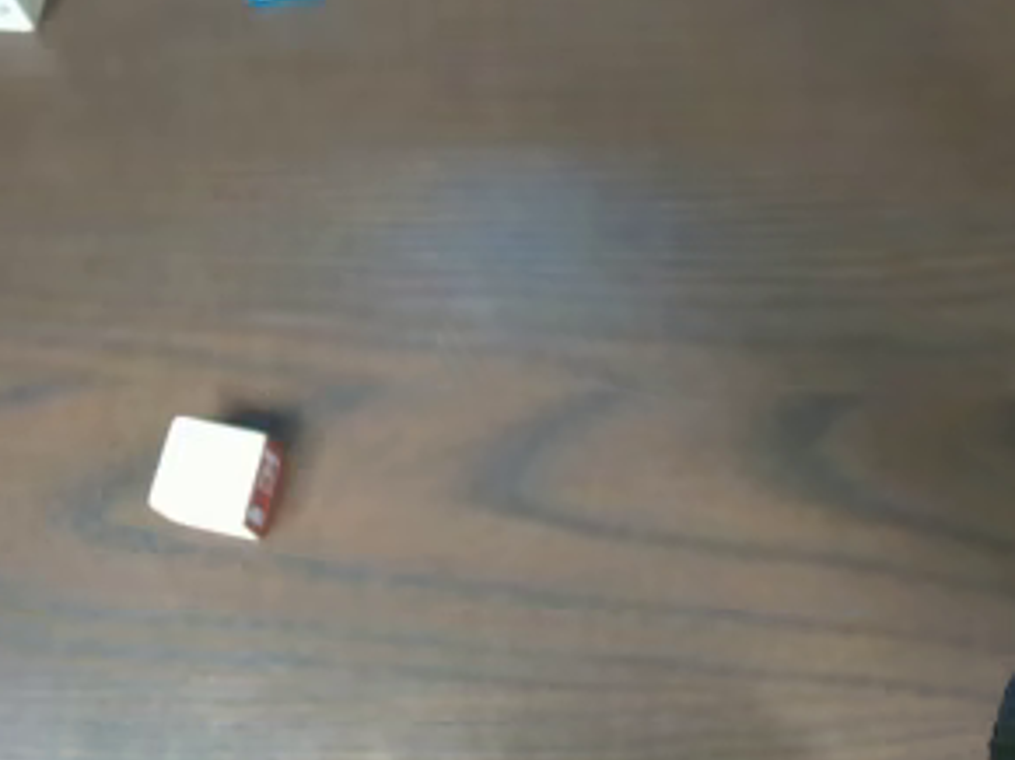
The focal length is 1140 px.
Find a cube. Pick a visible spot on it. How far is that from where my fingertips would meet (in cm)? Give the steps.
Where the fingertips would meet: pixel (424, 756), depth ≈ 9.5 cm
Cube: pixel (215, 485), depth ≈ 35.2 cm
Ahead = object depth - fingertip depth = 35.2 - 9.5 = 25.7 cm
Right of the fingertips ≈ -6.5 cm
Down from the fingertips ≈ 1.1 cm
Distance = √(ahead² + right² + down²) = √(25.7² + (-6.5)² + 1.1²) = 26.5 cm
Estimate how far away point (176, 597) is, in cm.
37.1
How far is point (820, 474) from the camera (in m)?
0.367
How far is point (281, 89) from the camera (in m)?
0.431
